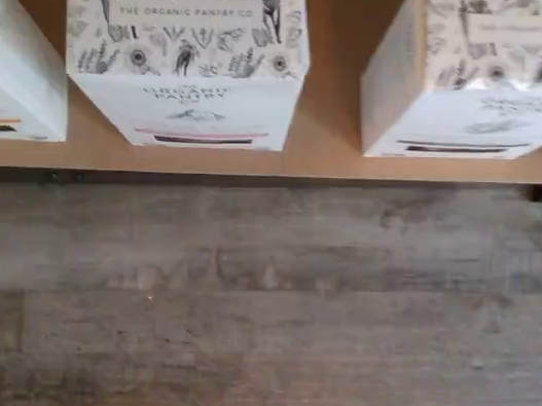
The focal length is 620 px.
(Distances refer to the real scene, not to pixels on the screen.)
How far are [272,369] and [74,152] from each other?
24.6 cm

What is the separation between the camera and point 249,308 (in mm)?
544

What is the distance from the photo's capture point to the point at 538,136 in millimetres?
414

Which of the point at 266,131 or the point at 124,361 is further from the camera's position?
the point at 124,361

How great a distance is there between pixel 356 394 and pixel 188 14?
36.3 cm

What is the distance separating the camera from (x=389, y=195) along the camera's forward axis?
0.566m

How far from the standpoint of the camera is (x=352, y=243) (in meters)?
0.558

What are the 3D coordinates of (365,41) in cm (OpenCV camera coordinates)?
(7.7, -13.1, 51.0)

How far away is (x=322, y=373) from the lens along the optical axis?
1.768 feet

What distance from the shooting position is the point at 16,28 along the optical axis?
370 millimetres

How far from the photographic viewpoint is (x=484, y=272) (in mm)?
560

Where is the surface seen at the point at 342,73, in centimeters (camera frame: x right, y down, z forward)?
(5.8, -10.5, 50.6)

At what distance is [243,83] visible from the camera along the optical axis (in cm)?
32.1

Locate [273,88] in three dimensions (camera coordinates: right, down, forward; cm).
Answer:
(0.1, -6.1, 33.1)

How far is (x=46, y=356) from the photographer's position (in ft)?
1.741

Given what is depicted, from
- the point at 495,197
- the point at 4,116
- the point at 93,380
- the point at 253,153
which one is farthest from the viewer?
the point at 495,197

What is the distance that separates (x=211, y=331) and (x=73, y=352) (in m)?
0.119

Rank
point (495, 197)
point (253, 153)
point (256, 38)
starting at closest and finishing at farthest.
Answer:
point (256, 38)
point (253, 153)
point (495, 197)

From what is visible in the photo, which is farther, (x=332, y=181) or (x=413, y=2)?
(x=332, y=181)

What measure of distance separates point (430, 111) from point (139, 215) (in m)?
0.293

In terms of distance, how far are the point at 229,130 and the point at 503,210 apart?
28.9cm

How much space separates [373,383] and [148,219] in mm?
245

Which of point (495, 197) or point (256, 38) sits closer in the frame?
point (256, 38)
